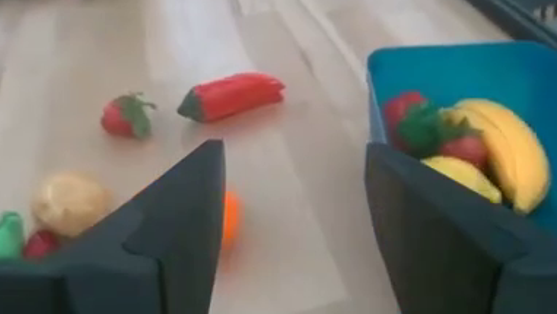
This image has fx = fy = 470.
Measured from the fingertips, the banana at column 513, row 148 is 10 in away.
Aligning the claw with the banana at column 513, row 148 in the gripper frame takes 6 in right and 3 in down.
